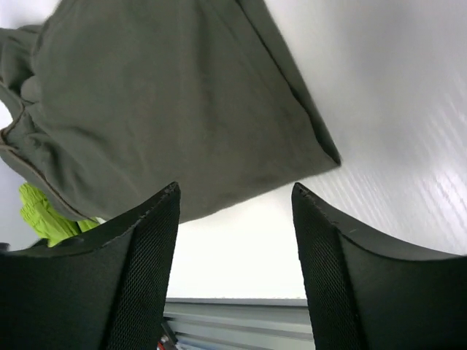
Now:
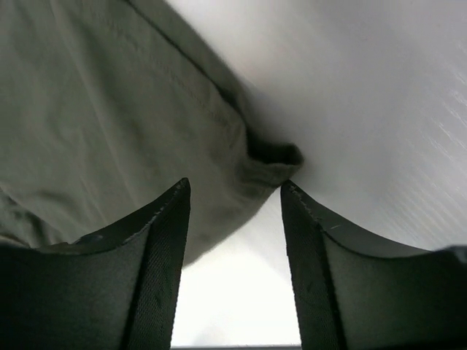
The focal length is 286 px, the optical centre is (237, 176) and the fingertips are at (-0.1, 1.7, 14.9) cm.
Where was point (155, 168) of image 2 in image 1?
[212, 131]
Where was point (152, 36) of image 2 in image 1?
[250, 35]
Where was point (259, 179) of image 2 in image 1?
[311, 159]
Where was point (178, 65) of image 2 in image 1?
[265, 64]
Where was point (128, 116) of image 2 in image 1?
[207, 86]
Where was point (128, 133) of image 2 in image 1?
[203, 98]
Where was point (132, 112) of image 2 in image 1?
[211, 84]
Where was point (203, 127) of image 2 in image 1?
[266, 111]
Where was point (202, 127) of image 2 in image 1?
[265, 111]
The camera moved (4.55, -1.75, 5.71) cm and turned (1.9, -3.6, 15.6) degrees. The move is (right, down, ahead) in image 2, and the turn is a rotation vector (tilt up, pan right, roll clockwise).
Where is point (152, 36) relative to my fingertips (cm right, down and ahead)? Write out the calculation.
Same point in image 1: (250, 35)
Lens distortion: small
Without the rotation = (250, 35) rotated by (-1.9, 3.6, -15.6) degrees = (231, 46)
Disparity in x = 231 - 152 = 79 px
Pixels from centre = 231 - 237 = -6 px
Depth = (focal length * move right - pixels from centre * move ahead) / disparity = (286 * 4.55 - (-6) * 5.71) / 79 = (1301.3 - (-34.26)) / 79 = 1335.56 / 79 = 16.9 cm
Right of the camera = (x - centre x) * depth / focal length = (152 - 237) * 16.9 / 286 = -5.0 cm
Down from the camera = (y - centre y) * depth / focal length = (36 - 176) * 16.9 / 286 = -8.3 cm
Offset = (right, down, depth) - fingertips = (-5.0, -8.3, 16.9) - (-0.1, 1.7, 14.9) = (-4.9, -10.0, 2.0) cm
Would the fingertips close on that exact spot? no
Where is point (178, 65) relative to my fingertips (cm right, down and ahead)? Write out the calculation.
Same point in image 1: (265, 64)
Lens distortion: small
Without the rotation = (265, 64) rotated by (-1.9, 3.6, -15.6) degrees = (253, 68)
Disparity in x = 253 - 178 = 75 px
Pixels from centre = 253 - 237 = 16 px
Depth = (focal length * move right - pixels from centre * move ahead) / disparity = (286 * 4.55 - 16 * 5.71) / 75 = (1301.3 - 91.36) / 75 = 1209.94 / 75 = 16.1 cm
Right of the camera = (x - centre x) * depth / focal length = (178 - 237) * 16.1 / 286 = -3.3 cm
Down from the camera = (y - centre y) * depth / focal length = (65 - 176) * 16.1 / 286 = -6.2 cm
Offset = (right, down, depth) - fingertips = (-3.3, -6.2, 16.1) - (-0.1, 1.7, 14.9) = (-3.2, -7.9, 1.2) cm
Would the fingertips close on that exact spot? no
